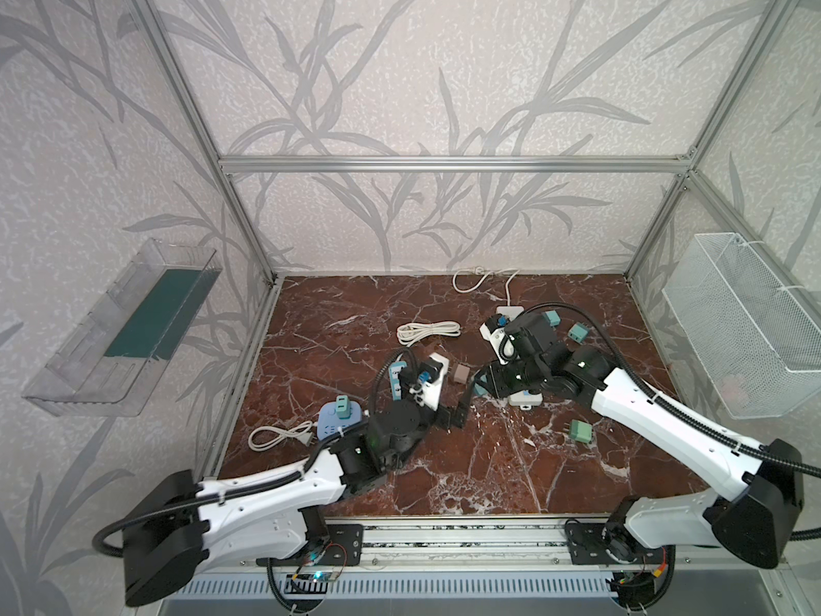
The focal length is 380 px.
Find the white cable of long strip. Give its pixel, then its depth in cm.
(516, 271), 125.6 cm
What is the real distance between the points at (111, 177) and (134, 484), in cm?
57.7
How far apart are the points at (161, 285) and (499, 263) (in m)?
0.93
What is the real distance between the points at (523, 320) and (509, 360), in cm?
10.1
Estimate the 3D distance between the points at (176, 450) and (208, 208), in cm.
58.3
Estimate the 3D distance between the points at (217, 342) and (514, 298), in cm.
85.6
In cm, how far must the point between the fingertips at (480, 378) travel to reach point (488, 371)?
10.6
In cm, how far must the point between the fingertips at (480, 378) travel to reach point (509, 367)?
11.9
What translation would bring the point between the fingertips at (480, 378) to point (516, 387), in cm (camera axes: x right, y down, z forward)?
5.0, -0.5, -11.0
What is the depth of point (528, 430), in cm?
91.5
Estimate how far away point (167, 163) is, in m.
0.82
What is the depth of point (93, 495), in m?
0.64
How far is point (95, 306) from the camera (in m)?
0.64
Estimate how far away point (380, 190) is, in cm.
105.8
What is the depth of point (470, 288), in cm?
117.9
